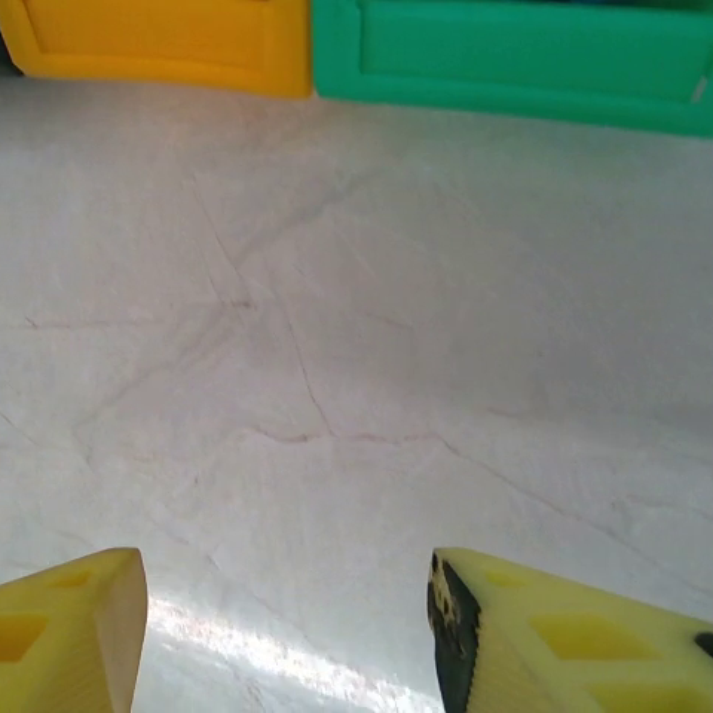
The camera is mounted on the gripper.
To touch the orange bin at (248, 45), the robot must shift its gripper 1.1 cm left, 8.0 cm up and 14.1 cm forward.
